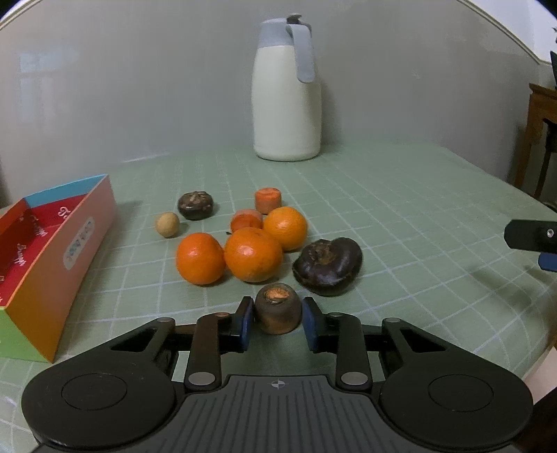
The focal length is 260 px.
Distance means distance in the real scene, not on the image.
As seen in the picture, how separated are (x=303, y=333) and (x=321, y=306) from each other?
0.091 ft

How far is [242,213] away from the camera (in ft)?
0.763

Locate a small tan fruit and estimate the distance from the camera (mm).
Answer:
(167, 225), 243 mm

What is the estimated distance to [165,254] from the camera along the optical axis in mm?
231

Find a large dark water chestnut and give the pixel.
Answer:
(327, 267)

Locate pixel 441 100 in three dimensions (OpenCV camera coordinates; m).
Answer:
(0.472, -0.406, 0.559)

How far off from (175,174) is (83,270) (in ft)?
0.888

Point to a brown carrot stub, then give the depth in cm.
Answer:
(277, 308), 13.9 cm

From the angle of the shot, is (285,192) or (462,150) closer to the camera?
(285,192)

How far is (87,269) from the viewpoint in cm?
20.7

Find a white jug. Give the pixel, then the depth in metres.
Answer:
(287, 91), 0.376 metres

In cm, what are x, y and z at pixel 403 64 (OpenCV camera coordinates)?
(32.1, -44.9, 49.4)

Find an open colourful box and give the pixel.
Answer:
(52,251)

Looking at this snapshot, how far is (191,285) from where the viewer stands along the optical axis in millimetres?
197

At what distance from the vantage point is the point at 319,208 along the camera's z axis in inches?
11.80

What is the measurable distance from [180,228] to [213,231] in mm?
40

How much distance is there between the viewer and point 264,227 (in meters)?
0.222

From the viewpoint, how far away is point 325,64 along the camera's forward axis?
47.3 cm

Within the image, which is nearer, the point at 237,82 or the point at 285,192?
the point at 285,192

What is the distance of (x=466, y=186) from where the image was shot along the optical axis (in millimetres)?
376

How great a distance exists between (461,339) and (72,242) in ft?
1.053

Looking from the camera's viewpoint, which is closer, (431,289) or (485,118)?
(431,289)
